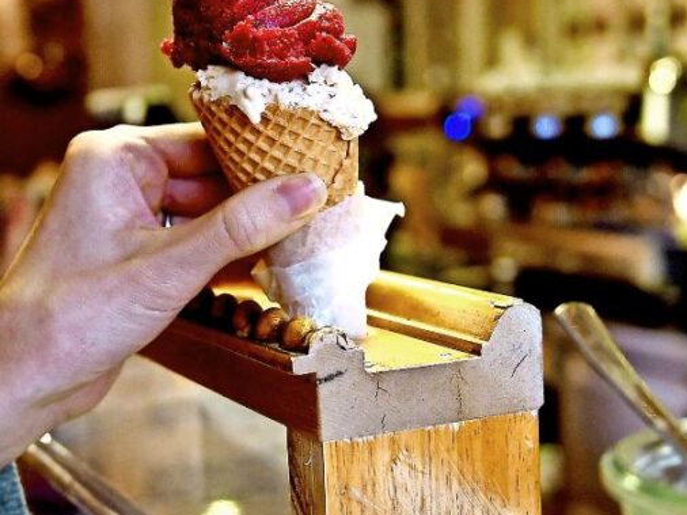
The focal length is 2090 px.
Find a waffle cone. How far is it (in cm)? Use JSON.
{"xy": [279, 146], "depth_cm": 79.8}
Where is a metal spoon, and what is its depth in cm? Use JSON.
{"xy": [634, 389], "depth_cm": 67.0}
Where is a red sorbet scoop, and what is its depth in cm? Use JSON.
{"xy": [253, 18], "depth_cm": 79.1}
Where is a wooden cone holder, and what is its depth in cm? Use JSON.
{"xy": [397, 438], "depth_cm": 76.6}
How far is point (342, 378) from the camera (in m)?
0.749
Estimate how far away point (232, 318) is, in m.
0.830
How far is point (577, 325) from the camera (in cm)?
68.7
